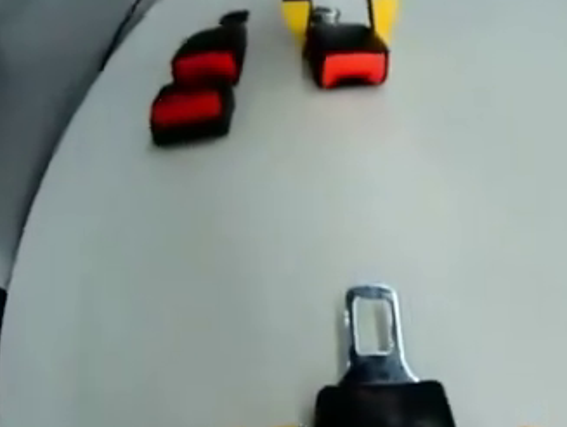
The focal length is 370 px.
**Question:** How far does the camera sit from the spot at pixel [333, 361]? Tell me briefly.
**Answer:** Relative to the camera, the spot at pixel [333, 361] sits at a depth of 0.140 m.

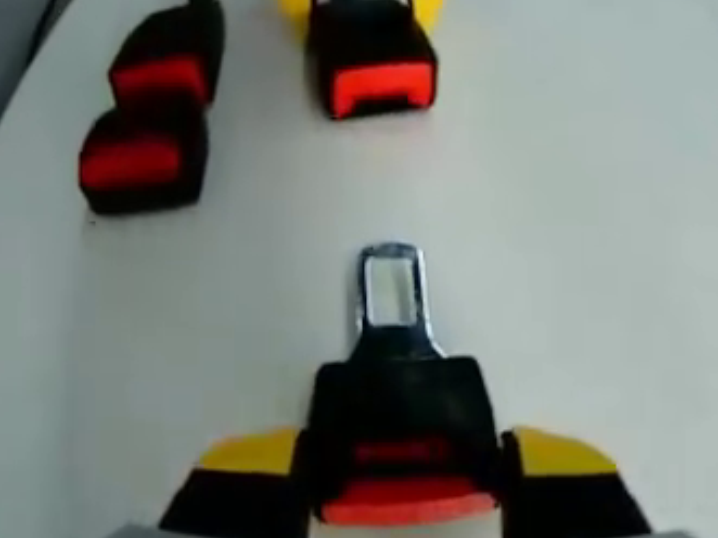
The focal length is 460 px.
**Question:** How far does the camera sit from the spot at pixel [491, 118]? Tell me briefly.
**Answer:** Relative to the camera, the spot at pixel [491, 118] sits at a depth of 0.196 m.

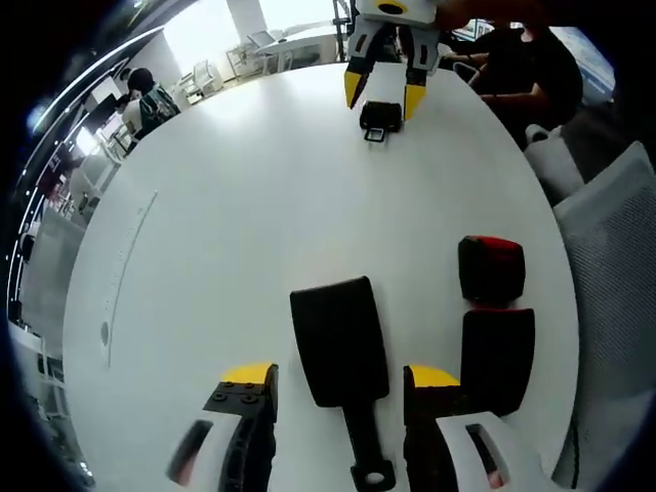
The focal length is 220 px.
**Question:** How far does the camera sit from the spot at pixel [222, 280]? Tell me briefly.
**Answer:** Relative to the camera, the spot at pixel [222, 280] sits at a depth of 0.168 m.

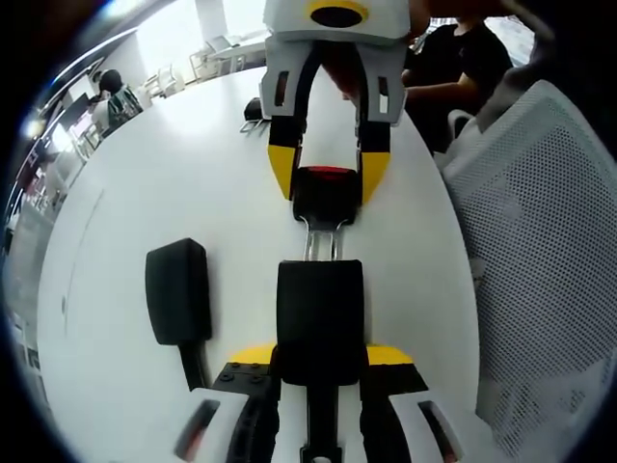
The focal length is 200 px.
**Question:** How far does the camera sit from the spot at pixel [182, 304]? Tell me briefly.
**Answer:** Relative to the camera, the spot at pixel [182, 304] sits at a depth of 0.106 m.

